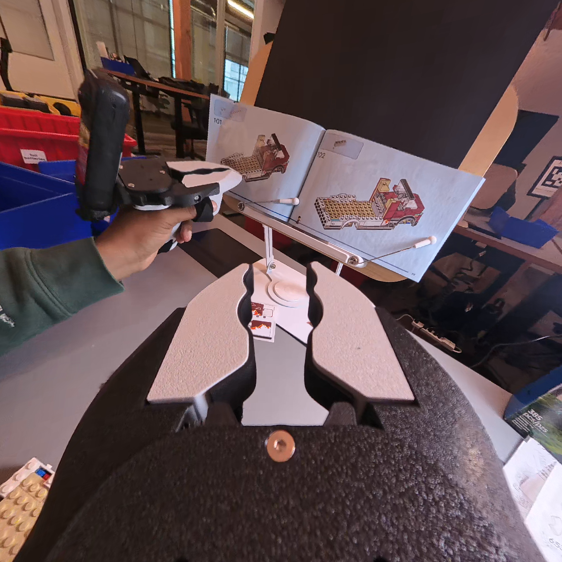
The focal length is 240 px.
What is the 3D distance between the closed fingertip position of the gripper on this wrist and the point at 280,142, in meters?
0.250

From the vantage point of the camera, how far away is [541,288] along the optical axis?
4.416 feet

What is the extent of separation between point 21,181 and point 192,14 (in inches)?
266.26

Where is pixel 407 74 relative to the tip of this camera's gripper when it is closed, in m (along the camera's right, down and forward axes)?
(0.141, -0.220, 0.117)

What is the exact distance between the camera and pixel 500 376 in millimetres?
1465

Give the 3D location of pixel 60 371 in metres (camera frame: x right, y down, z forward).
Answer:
(-0.254, 0.105, 0.272)

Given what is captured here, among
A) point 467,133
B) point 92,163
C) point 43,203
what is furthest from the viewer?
point 43,203

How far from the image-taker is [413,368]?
2.77 inches

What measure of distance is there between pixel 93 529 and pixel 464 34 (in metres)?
0.413

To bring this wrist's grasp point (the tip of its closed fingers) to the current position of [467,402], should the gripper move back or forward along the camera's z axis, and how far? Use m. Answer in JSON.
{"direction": "back", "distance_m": 0.082}

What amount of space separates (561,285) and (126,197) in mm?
1907

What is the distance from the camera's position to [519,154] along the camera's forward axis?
3.485 feet

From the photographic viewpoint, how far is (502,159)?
1.112 m

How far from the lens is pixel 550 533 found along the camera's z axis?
0.224m

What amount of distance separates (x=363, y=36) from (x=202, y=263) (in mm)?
424

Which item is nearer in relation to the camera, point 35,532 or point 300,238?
point 35,532

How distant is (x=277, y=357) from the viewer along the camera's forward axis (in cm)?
35.1

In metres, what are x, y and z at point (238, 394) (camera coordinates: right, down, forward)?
(-0.013, 0.035, 0.072)

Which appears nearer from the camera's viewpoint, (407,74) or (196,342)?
(196,342)

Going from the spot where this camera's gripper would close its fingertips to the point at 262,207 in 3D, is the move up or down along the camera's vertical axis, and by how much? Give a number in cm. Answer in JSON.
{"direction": "up", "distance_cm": 9.9}

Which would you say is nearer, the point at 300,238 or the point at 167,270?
the point at 300,238

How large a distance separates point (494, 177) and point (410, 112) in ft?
4.318

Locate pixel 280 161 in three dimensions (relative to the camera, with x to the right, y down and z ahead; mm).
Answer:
(-1, -164, 323)

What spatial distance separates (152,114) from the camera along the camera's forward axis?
491.9 cm

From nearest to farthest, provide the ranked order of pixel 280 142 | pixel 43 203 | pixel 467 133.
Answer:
pixel 467 133 → pixel 280 142 → pixel 43 203

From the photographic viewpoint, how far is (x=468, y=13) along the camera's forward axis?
0.770 ft

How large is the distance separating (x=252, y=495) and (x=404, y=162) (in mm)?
324
